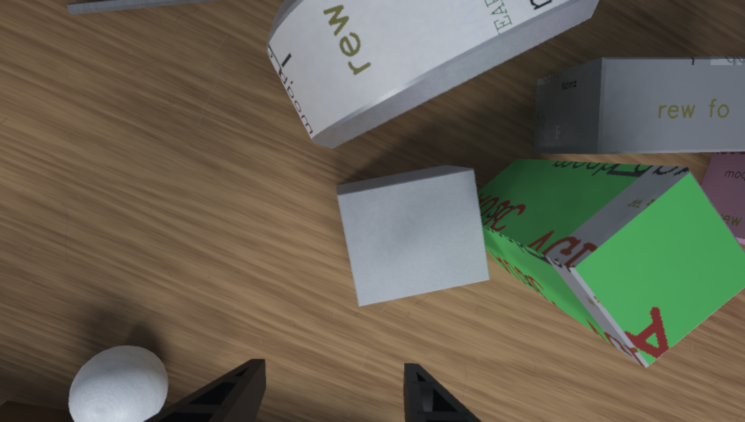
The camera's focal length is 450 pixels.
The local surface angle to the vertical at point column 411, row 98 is 39 deg.
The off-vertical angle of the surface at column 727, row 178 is 0 deg.
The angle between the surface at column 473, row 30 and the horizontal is 6 deg.
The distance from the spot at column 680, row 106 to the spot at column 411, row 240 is 0.090 metres.
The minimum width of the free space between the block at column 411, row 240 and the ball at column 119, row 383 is 0.076 metres.
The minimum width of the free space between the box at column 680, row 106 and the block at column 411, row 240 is 0.036 metres.
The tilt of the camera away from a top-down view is 9 deg.
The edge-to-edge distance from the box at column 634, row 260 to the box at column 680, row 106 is 0.006 metres.
